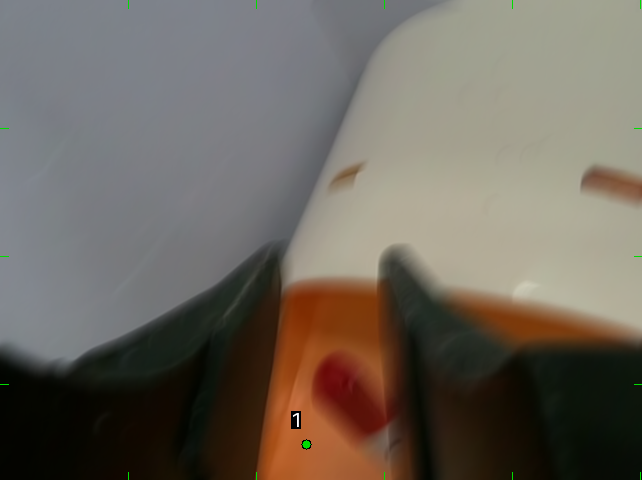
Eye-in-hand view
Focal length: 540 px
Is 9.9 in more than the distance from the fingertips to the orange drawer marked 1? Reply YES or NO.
YES

